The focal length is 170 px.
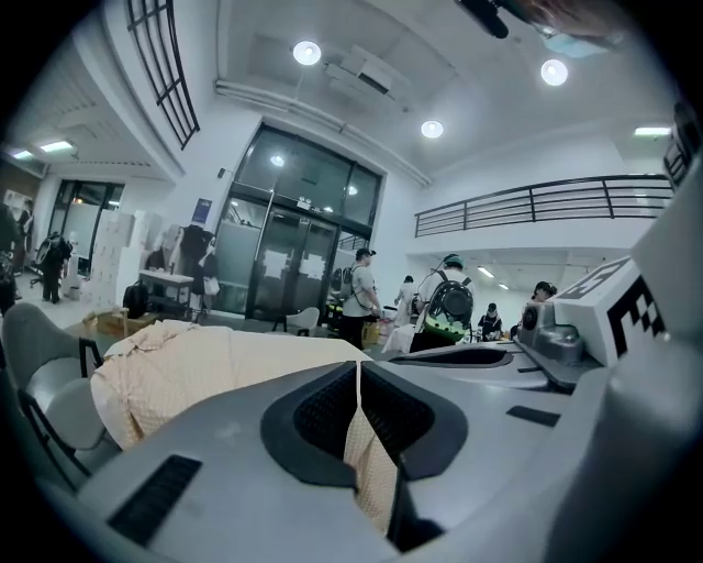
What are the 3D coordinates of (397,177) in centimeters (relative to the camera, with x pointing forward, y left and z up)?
(430.4, -120.0, 300.3)

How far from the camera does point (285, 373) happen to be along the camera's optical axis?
59.6 centimetres

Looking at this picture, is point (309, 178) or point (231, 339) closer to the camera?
point (231, 339)

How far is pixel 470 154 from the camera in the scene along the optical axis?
3.065m

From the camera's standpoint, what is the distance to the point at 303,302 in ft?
12.100

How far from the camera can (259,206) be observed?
3.076 meters

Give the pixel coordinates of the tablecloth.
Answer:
[197,370]

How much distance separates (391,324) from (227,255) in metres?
3.813

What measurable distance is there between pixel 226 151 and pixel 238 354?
3941 millimetres

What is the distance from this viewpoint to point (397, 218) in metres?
4.394

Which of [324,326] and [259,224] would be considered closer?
[259,224]

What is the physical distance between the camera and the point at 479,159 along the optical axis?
2.991 m

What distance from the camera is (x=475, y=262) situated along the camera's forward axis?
3.710 m

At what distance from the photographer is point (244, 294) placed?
3081mm

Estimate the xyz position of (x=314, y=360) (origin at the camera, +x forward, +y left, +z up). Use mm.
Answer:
(781, 208, -403)

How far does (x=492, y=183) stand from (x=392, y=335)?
395.8 cm

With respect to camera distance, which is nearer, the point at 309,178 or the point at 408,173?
the point at 309,178

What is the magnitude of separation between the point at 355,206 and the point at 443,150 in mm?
2755
